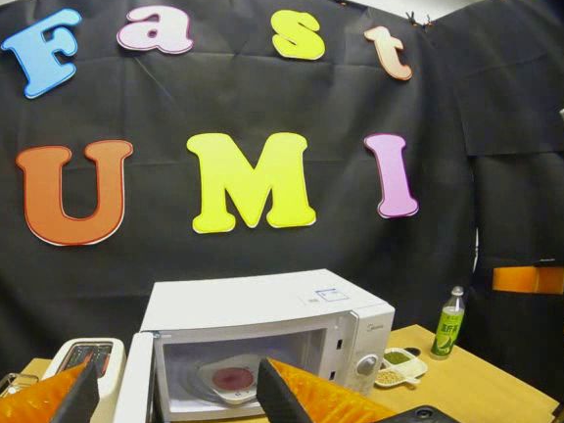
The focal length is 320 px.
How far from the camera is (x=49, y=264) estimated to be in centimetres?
56.4

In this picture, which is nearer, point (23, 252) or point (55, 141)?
point (23, 252)

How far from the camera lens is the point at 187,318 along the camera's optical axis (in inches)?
15.54

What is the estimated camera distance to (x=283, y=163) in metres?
0.819

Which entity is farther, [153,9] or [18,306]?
[153,9]

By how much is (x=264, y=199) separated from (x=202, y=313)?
43.4cm

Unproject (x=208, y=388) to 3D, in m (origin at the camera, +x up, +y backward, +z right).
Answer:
(-0.363, -0.473, -0.111)

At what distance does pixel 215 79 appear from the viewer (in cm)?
76.2

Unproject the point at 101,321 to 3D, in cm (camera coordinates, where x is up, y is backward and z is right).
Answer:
(-30.0, -60.5, -41.4)

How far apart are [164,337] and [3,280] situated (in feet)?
1.720

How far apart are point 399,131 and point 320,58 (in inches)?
14.00

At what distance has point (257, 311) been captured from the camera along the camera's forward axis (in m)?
0.433

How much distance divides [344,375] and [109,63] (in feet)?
3.109

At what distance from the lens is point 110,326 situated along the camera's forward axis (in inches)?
24.14

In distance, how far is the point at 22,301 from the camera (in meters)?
0.522

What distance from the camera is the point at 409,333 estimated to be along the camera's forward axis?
0.780 m

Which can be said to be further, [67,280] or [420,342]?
[420,342]
